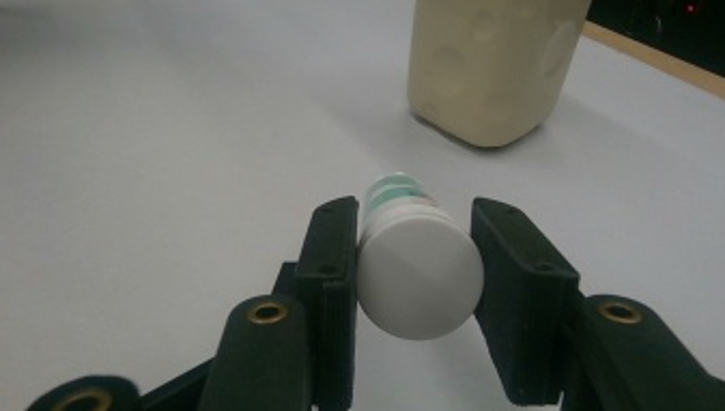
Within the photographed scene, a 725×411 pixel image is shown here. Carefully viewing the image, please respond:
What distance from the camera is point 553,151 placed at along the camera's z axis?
29.5cm

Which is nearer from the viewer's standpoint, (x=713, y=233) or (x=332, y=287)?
(x=332, y=287)

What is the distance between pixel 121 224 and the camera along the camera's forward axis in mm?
220

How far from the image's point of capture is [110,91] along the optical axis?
0.317m

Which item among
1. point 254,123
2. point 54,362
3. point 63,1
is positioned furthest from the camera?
point 63,1

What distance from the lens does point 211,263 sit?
8.08 inches

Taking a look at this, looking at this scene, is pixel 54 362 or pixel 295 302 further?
pixel 54 362

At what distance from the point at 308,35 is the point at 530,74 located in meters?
0.232

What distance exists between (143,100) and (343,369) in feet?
0.968

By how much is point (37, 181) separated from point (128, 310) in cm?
10.8

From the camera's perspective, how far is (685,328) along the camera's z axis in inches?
7.63

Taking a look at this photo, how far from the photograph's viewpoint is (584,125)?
12.76 inches

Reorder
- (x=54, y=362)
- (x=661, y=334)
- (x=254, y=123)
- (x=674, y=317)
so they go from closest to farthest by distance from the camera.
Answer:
(x=661, y=334) < (x=54, y=362) < (x=674, y=317) < (x=254, y=123)

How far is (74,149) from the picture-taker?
0.263 meters

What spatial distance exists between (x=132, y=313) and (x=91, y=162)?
11.3 centimetres

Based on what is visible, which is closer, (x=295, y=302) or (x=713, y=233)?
(x=295, y=302)

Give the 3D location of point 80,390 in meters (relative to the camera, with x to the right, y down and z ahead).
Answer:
(-0.034, 0.022, 0.056)

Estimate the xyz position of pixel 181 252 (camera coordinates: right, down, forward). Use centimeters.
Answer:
(-8.1, 2.1, 20.9)

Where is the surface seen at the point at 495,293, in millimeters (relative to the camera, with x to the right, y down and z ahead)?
(24, 16, 83)

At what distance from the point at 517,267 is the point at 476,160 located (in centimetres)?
21.6

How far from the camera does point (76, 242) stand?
20.9 centimetres

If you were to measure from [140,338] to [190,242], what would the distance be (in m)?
0.053

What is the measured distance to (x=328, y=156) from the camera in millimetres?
275
